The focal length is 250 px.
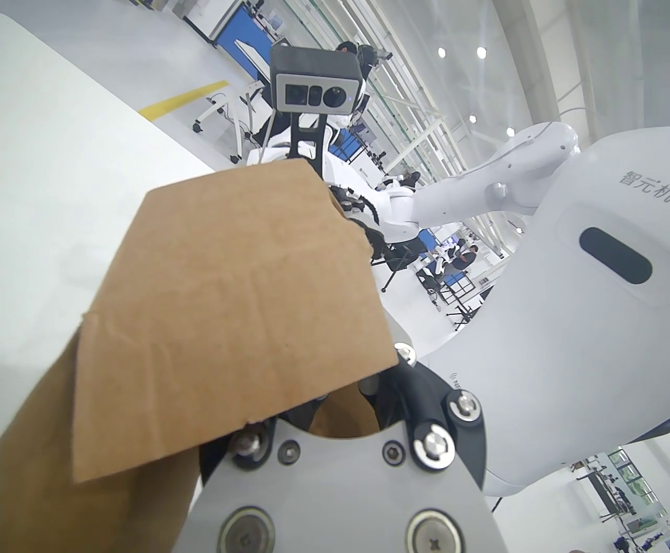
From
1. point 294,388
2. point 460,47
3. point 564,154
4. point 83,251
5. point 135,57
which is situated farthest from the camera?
point 460,47

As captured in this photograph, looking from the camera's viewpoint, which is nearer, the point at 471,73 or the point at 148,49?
the point at 148,49

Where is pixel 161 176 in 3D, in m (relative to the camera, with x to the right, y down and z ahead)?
(-0.314, -0.175, 0.421)

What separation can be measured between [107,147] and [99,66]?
7.006ft

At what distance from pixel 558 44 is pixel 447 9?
1917 mm

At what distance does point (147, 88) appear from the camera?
185.3cm

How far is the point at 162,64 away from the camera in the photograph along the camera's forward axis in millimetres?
2308

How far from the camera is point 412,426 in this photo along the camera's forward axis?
2.55 inches

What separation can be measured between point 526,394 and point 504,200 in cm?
31.1

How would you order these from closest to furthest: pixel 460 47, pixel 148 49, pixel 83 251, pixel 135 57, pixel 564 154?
pixel 83 251 < pixel 564 154 < pixel 135 57 < pixel 148 49 < pixel 460 47

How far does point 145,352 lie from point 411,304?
4.087 meters

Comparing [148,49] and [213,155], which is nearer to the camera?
[213,155]

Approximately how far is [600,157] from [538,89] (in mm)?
5985

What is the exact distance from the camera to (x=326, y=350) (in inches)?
2.62

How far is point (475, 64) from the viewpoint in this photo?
448.4cm

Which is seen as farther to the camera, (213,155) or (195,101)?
(195,101)

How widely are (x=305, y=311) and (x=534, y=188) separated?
1.492 ft

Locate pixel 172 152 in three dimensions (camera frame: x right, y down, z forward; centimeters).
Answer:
(-34.2, -25.2, 48.9)

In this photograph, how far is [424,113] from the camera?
5.336 metres

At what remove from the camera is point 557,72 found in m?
3.704

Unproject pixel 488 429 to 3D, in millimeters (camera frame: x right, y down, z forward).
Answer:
(168, 176, 278)

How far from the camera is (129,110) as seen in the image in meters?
0.456

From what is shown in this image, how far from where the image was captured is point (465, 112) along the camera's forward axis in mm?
5213
